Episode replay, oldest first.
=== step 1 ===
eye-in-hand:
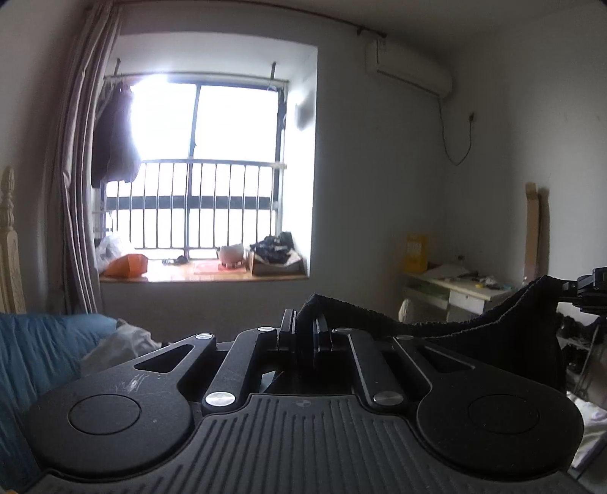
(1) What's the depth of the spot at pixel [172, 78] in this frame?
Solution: It's roughly 1.63 m from the lens.
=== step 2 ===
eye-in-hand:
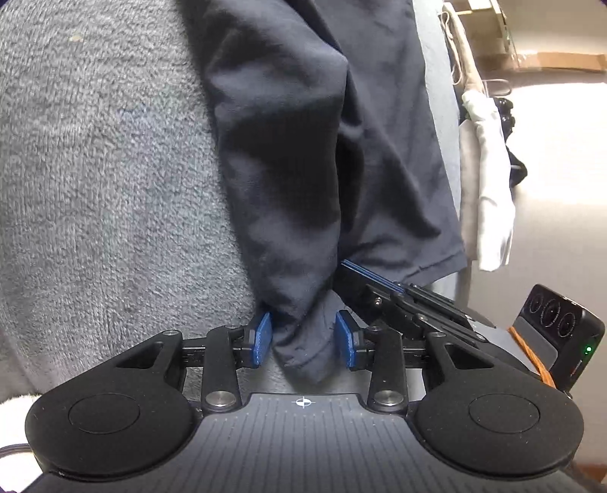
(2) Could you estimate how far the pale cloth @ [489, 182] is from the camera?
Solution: Approximately 0.38 m.
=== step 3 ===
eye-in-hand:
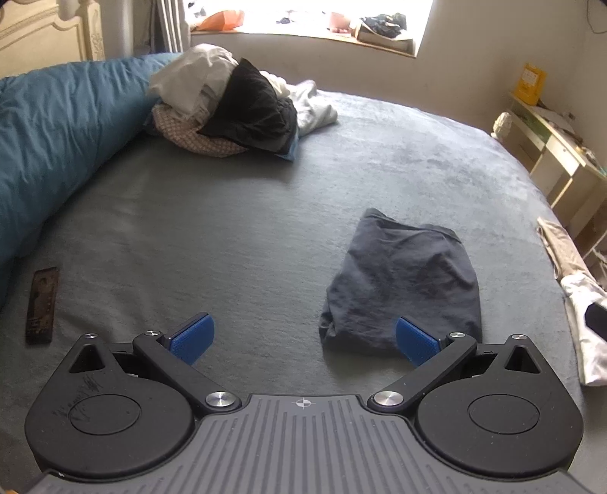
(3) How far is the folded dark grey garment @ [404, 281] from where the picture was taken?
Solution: Maybe 0.44 m.
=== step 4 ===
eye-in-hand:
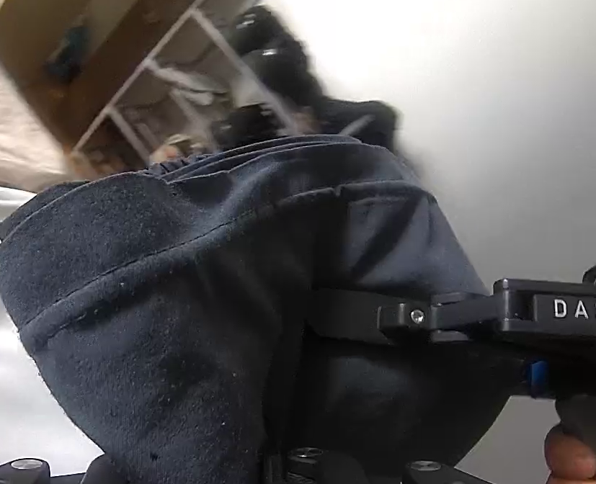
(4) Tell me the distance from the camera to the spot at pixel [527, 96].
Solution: Maybe 1.10 m.
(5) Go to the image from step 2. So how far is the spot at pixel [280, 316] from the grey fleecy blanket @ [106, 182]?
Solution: My estimate is 0.11 m.
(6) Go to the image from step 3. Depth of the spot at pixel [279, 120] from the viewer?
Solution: It's about 0.64 m away.
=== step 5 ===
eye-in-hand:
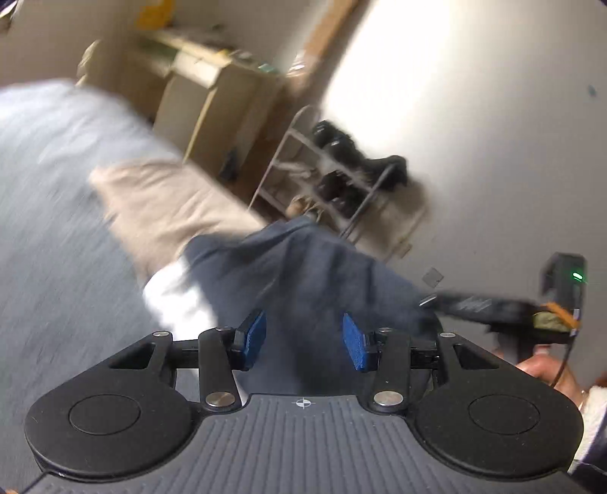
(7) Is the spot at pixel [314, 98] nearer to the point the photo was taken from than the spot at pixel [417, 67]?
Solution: no
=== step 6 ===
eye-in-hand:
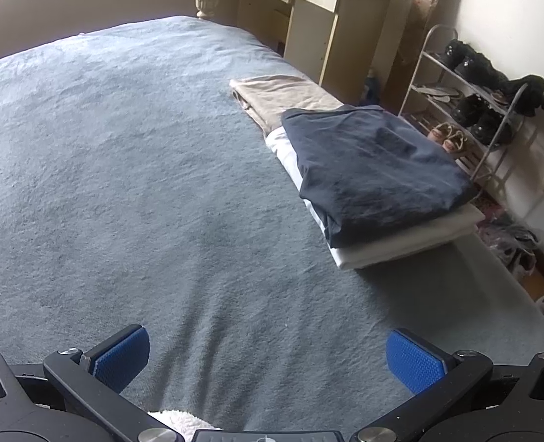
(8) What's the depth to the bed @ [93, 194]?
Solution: Close to 0.51 m.
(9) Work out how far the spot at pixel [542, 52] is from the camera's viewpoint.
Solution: I'd estimate 0.98 m.
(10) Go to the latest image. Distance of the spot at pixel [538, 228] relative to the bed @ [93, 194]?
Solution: Straight line: 1.50 m.
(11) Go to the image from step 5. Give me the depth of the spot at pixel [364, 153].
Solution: 1.17 m.
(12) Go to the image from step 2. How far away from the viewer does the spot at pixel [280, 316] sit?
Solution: Around 0.16 m.
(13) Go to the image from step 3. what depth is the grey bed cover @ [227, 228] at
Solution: Depth: 0.50 m.
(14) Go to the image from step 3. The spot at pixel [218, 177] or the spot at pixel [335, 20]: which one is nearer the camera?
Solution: Pretty sure it's the spot at pixel [218, 177].
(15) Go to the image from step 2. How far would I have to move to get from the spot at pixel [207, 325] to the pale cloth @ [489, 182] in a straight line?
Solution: I'd say 0.44 m.
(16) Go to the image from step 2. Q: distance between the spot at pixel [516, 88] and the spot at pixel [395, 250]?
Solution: It's about 1.54 m.
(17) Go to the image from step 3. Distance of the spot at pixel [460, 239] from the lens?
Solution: It's 0.55 m away.
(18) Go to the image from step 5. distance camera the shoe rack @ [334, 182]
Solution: It's about 1.15 m away.
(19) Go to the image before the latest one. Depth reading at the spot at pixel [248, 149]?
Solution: Close to 1.27 m.
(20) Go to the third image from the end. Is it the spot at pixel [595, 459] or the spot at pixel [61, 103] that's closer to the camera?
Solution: The spot at pixel [595, 459], I think.
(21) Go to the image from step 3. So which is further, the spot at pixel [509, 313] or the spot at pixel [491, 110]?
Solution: It's the spot at pixel [491, 110].
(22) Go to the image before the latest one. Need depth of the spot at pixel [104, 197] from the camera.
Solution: Estimated at 0.21 m.
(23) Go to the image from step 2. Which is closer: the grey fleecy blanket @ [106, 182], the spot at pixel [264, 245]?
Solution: It's the grey fleecy blanket @ [106, 182].
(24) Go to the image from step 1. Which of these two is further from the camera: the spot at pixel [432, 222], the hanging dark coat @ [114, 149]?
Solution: The spot at pixel [432, 222] is the more distant one.
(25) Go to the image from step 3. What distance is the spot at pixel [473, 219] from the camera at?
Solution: 0.60 m or so.
